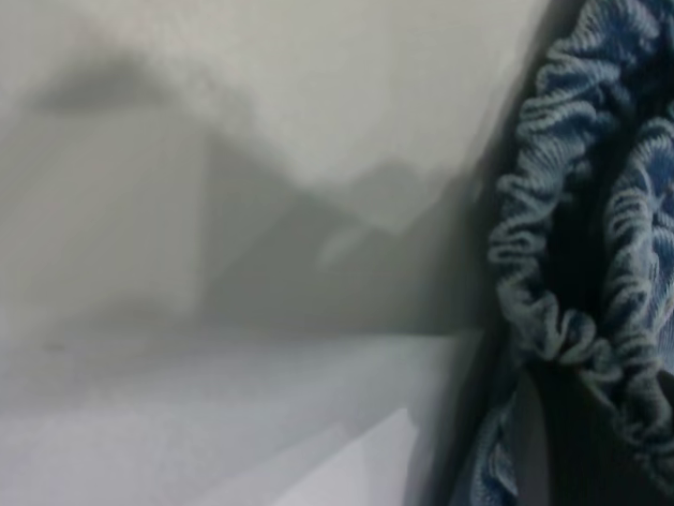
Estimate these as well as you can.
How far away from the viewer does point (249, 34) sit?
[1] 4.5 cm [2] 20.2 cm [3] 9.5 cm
3
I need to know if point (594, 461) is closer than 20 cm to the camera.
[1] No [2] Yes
2
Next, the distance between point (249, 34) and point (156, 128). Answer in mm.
19 mm
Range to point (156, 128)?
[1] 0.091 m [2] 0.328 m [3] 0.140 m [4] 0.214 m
1
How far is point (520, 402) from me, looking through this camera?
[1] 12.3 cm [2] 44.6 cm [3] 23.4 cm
1
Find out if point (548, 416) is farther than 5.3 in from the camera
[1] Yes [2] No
2
